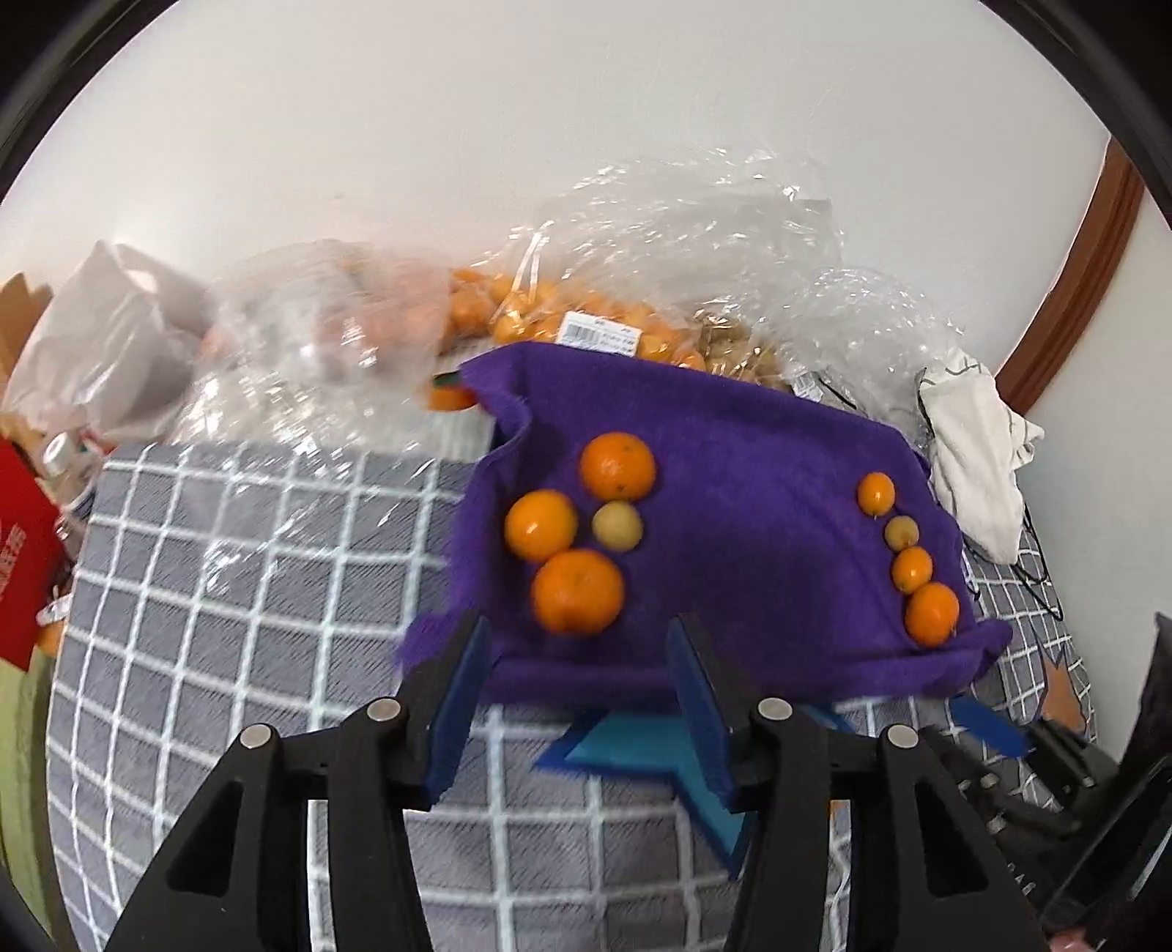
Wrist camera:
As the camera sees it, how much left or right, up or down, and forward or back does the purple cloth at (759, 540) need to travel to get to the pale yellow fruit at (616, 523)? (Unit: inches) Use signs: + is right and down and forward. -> [-3.6, -0.5, -1.3]
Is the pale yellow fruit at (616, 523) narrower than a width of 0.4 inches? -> No
